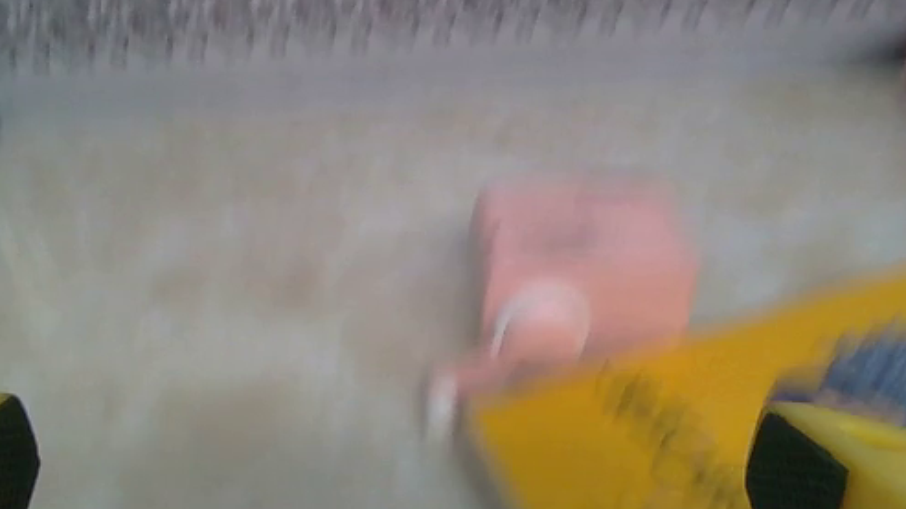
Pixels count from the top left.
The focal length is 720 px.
* **wrist-cam TCP alignment to the yellow book at pixel [673, 478] (inches):** right 3.4, down 4.5
* **forward gap from the fingertips along the tool axis to the yellow book at pixel [673, 478] (inches):** 3.5
